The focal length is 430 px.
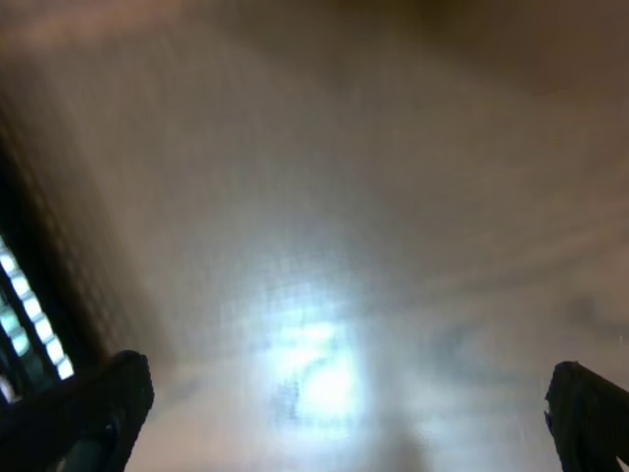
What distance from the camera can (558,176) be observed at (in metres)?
0.192

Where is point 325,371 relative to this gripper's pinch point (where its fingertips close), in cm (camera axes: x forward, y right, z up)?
(14.2, 0.0, -4.1)

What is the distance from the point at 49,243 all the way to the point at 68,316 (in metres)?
0.041

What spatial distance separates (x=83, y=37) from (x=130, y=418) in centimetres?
18.4

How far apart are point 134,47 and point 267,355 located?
16.8cm

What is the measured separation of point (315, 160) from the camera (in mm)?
205

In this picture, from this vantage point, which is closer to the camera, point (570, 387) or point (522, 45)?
point (570, 387)

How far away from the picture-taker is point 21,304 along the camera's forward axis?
8.45 inches

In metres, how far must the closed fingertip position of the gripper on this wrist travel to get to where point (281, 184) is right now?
0.133

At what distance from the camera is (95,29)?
0.202m

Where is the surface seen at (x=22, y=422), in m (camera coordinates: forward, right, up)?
(0.070, -0.045, -0.029)

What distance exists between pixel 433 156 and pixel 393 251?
5.0cm

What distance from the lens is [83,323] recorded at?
24.6 cm

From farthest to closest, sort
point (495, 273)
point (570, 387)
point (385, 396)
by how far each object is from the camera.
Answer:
point (385, 396), point (495, 273), point (570, 387)

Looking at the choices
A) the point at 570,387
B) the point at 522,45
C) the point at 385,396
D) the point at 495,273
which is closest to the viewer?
the point at 570,387

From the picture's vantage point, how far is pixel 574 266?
0.203m

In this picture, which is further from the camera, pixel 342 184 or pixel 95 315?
pixel 95 315

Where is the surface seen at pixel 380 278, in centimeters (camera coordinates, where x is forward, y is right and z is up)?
(21.8, 3.4, -2.2)

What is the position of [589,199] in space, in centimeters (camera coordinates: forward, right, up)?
(19.3, 13.2, 1.7)

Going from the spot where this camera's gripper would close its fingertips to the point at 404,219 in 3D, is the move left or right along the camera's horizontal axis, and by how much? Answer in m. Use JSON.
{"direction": "right", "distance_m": 0.038}

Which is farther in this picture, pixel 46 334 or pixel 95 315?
pixel 95 315

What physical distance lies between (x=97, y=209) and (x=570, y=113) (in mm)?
236

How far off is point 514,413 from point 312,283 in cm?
13.5

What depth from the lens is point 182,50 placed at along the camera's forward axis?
0.655 feet

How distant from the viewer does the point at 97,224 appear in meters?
0.229

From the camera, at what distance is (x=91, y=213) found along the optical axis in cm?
22.8

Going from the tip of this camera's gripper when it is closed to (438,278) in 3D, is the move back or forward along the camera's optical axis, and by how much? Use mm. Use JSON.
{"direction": "forward", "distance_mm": 119}
